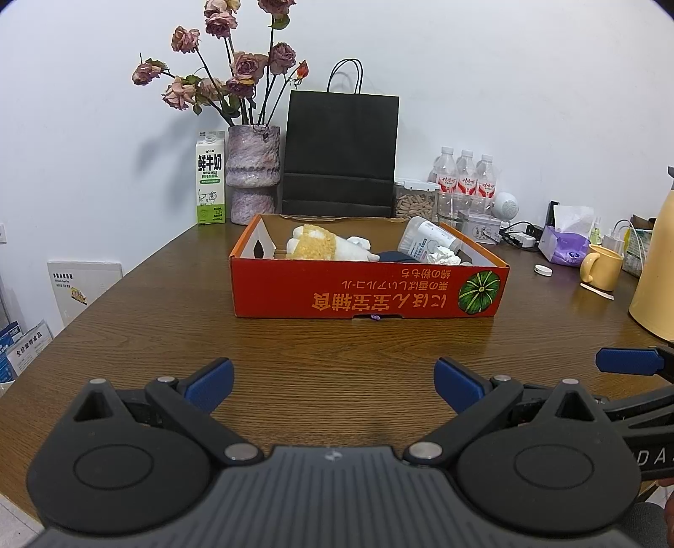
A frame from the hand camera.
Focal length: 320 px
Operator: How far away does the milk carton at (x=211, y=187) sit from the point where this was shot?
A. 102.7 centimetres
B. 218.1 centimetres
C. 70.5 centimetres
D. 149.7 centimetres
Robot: C. 70.5 centimetres
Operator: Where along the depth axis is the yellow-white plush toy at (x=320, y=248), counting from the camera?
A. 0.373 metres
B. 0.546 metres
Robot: A. 0.373 metres
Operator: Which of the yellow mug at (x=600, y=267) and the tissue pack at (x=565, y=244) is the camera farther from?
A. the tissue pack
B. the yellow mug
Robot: A. the tissue pack
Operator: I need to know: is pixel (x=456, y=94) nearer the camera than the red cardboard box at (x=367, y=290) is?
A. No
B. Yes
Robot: A. No
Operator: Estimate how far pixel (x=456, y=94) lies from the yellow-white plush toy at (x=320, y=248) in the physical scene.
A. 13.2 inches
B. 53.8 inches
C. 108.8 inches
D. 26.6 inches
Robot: D. 26.6 inches
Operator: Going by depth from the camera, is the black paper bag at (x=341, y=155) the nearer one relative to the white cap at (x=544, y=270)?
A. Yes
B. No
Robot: B. No
